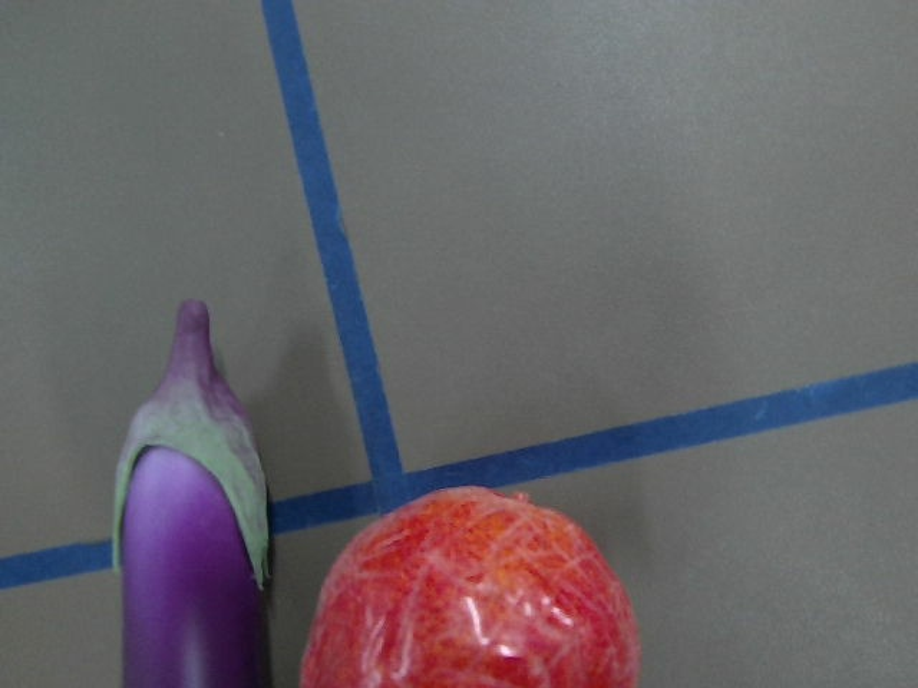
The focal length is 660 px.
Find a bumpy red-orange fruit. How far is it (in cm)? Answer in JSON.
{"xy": [474, 588], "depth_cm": 13.0}
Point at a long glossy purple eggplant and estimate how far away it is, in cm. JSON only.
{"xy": [190, 541], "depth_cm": 17.0}
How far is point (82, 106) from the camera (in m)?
0.219
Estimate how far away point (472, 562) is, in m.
0.133
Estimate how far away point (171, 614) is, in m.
0.168
